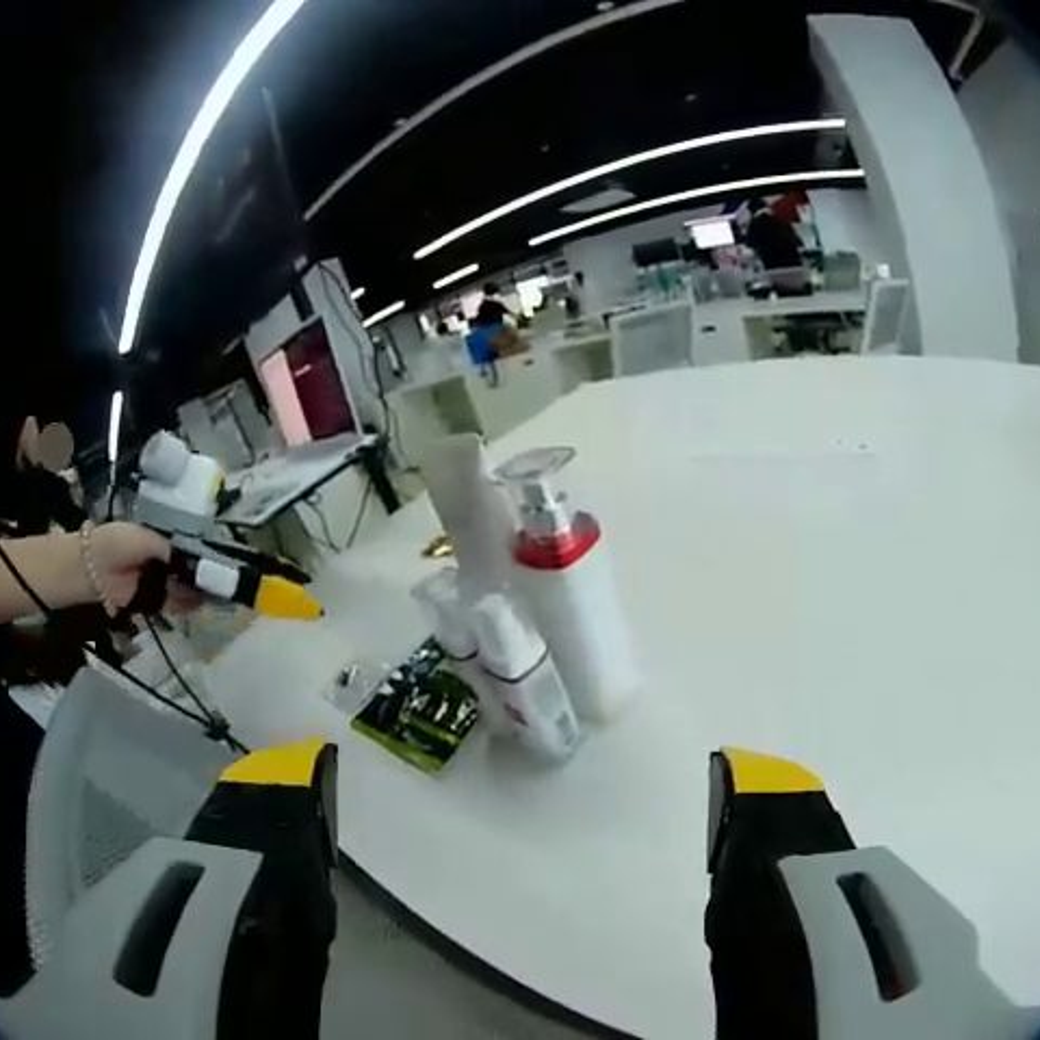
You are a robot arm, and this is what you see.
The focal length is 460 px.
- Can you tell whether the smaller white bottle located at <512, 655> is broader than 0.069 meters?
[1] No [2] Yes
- 1
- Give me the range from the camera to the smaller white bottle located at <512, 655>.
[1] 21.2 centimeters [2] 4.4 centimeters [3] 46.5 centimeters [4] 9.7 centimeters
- 1
